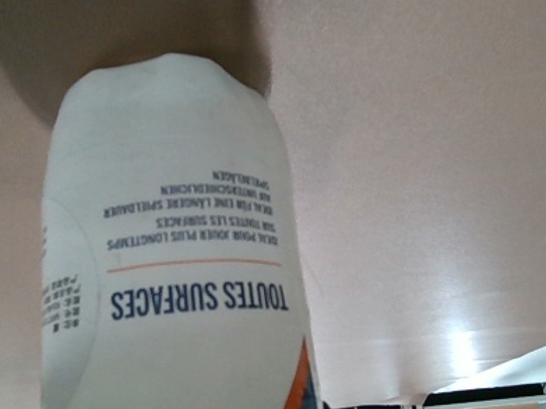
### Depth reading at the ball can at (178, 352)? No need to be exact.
roughly 102 mm

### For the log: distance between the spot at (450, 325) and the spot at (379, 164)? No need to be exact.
roughly 363 mm

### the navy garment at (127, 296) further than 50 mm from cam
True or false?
no navy garment in this image

